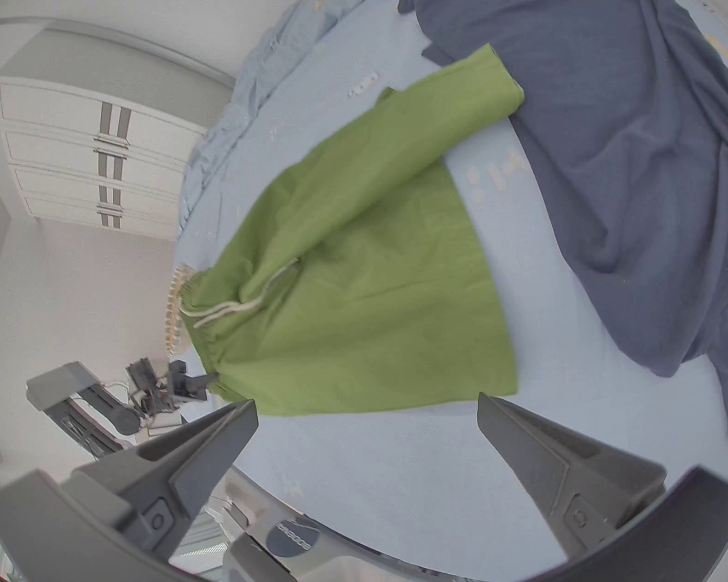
Operator: What is the depth value of the point at (488, 296)?
a: 69 mm
b: 31 mm
c: 331 mm
d: 151 mm
Robot: d
Operator: What is the depth value of the point at (437, 429)?
a: 327 mm
b: 649 mm
c: 165 mm
Robot: c
Operator: What is the depth value of the point at (546, 318)?
a: 128 mm
b: 203 mm
Robot: a
Operator: What is the depth value of the point at (228, 377)?
a: 212 mm
b: 129 mm
c: 78 mm
d: 348 mm
Robot: d
